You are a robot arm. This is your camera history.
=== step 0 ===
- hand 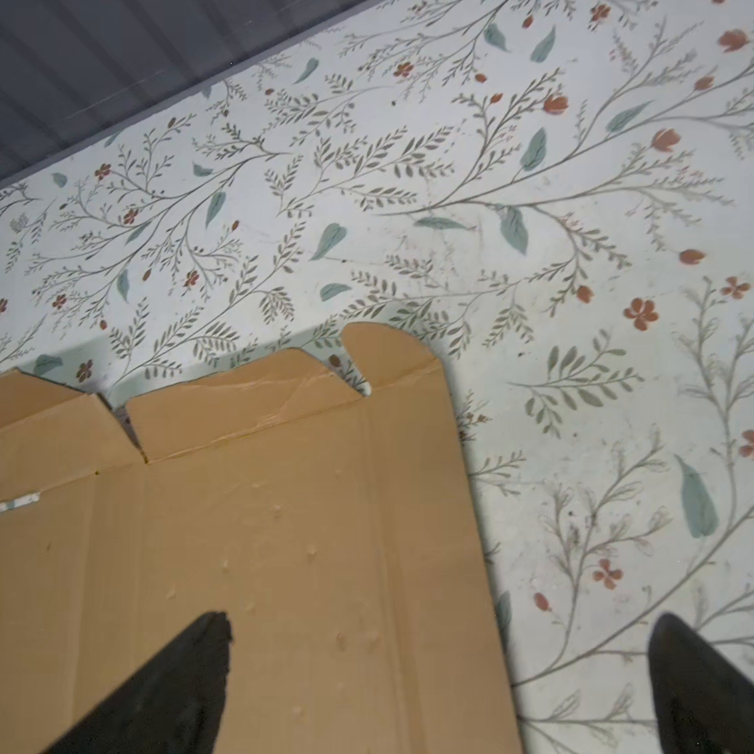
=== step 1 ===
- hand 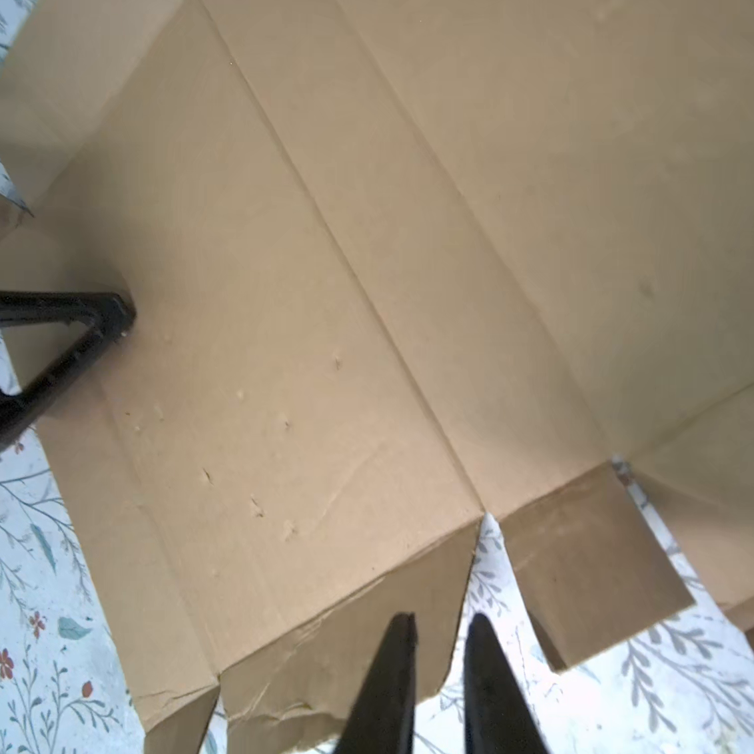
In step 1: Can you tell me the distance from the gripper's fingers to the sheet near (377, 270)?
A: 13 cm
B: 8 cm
A
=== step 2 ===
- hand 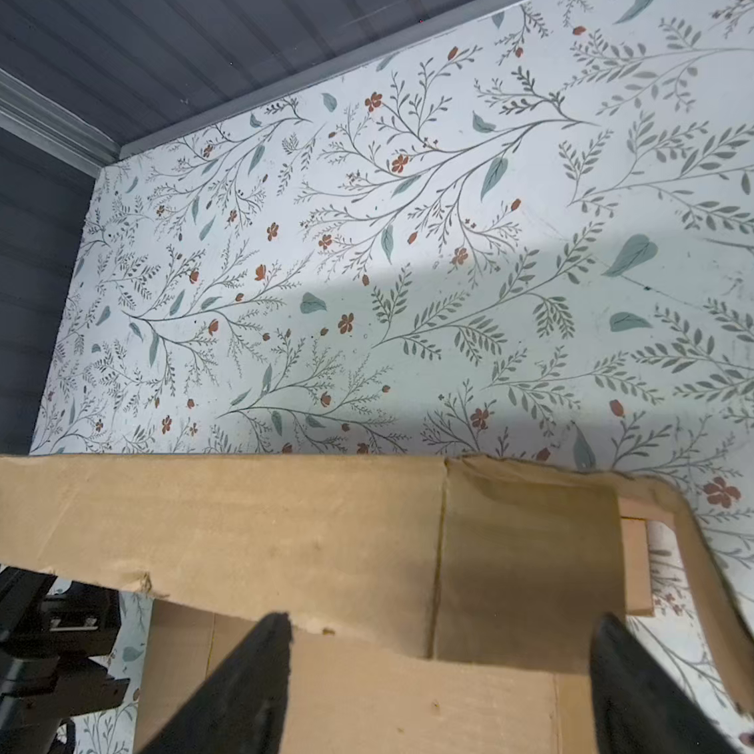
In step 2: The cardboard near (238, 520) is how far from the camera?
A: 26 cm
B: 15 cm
B
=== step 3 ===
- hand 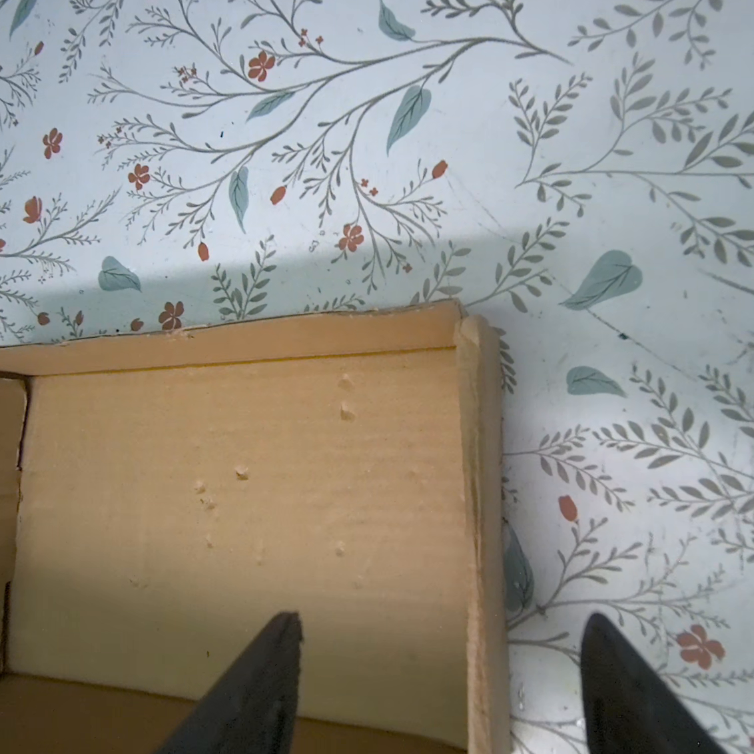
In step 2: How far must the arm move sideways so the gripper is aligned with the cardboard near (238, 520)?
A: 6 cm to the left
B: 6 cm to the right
A
